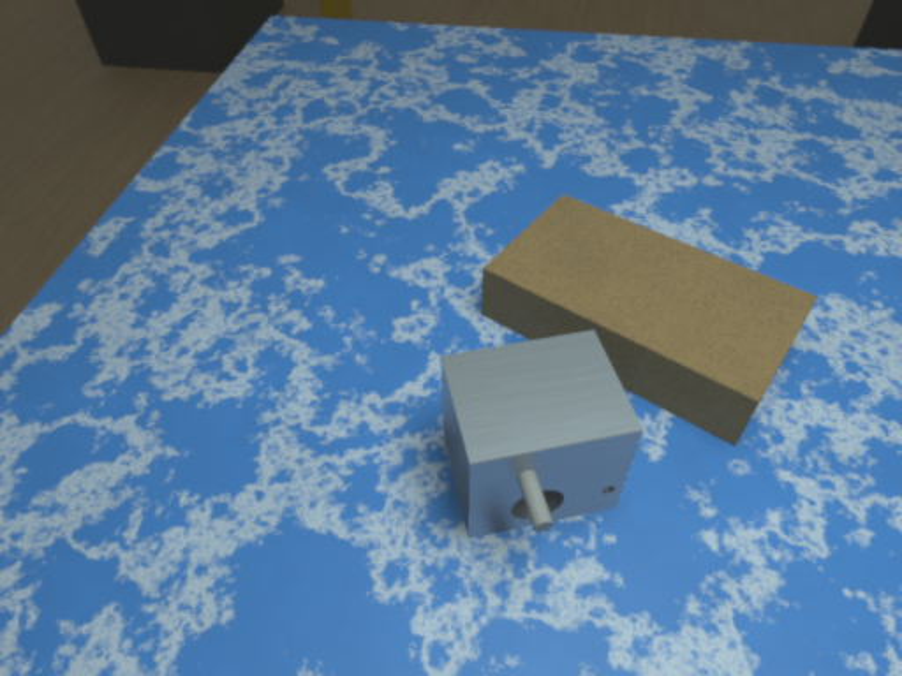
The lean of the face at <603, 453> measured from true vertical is 0°.
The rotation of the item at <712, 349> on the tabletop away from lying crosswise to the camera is 37°.
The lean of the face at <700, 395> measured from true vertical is 0°.
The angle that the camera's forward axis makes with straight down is 42°.
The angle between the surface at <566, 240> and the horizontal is 0°.
